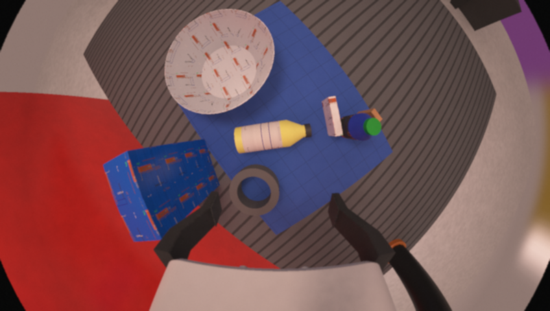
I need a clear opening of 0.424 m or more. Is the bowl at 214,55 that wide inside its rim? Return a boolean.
false
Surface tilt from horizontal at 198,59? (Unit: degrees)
63
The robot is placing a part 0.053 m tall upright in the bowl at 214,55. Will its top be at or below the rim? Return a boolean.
true
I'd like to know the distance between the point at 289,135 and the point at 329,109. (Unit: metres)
0.101
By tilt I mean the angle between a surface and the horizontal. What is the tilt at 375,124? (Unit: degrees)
0
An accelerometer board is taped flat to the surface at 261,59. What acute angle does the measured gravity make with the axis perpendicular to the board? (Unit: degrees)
64
